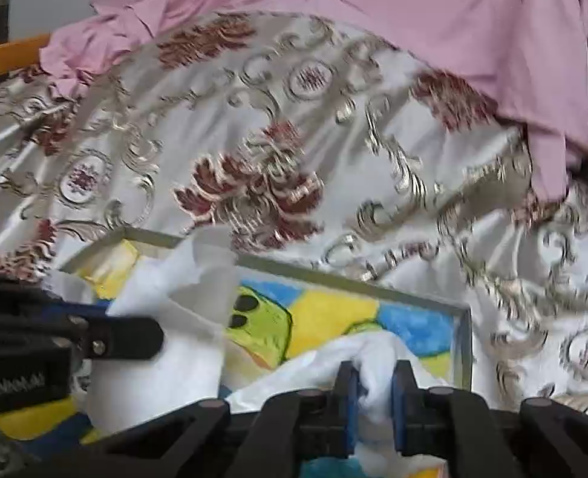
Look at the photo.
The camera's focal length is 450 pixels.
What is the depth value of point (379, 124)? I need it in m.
0.490m

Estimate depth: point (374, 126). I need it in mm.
488mm

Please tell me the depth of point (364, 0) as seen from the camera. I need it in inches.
30.9in

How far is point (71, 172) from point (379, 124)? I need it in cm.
36.2cm

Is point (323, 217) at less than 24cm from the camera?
no

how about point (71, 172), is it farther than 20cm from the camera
yes

